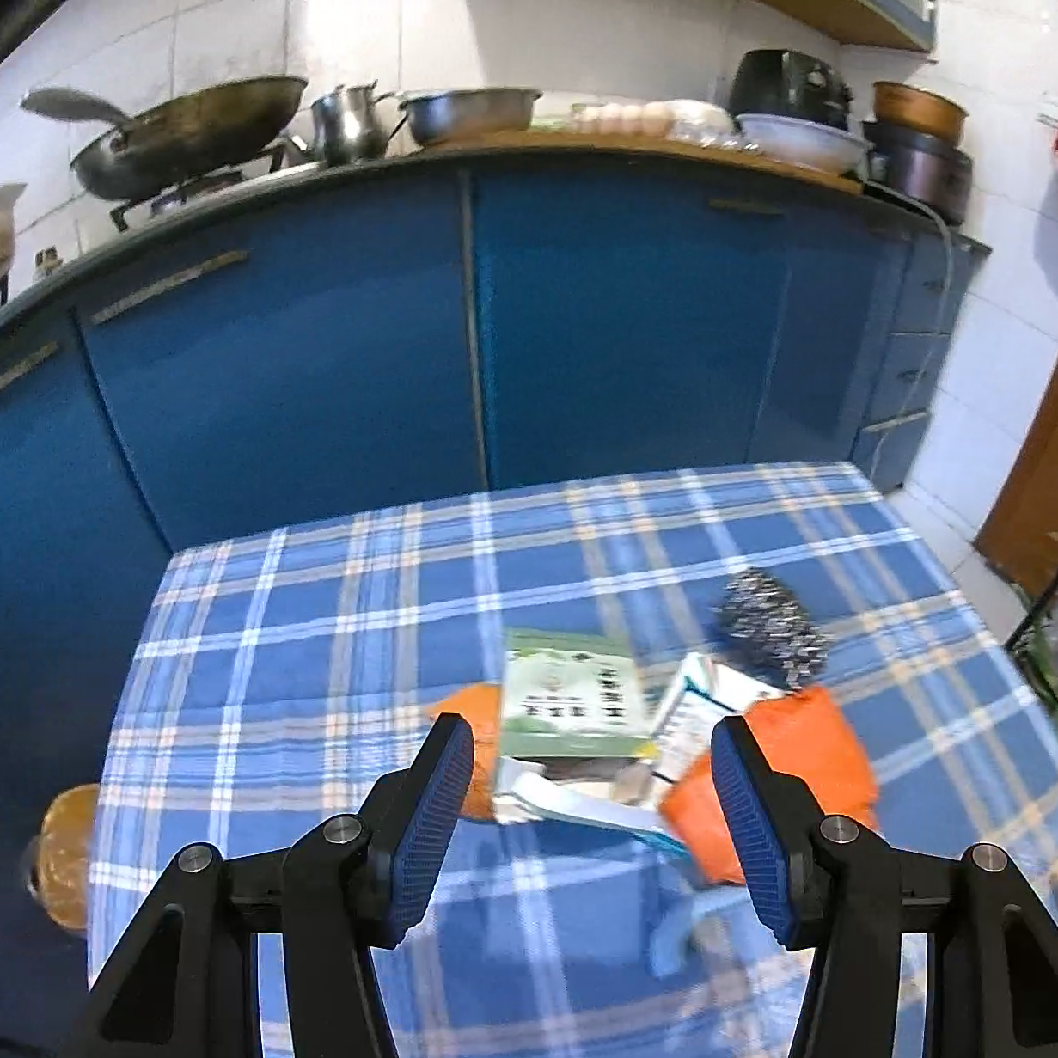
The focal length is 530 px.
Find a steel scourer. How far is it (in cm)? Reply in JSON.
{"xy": [768, 632], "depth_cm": 24.6}
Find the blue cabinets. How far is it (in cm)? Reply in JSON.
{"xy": [626, 327], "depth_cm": 57.4}
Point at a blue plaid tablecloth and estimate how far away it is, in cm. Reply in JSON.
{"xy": [333, 652], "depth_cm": 26.7}
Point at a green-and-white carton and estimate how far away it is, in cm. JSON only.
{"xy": [571, 697], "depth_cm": 20.0}
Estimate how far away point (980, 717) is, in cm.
24.2
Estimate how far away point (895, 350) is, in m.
0.912
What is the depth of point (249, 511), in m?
0.461
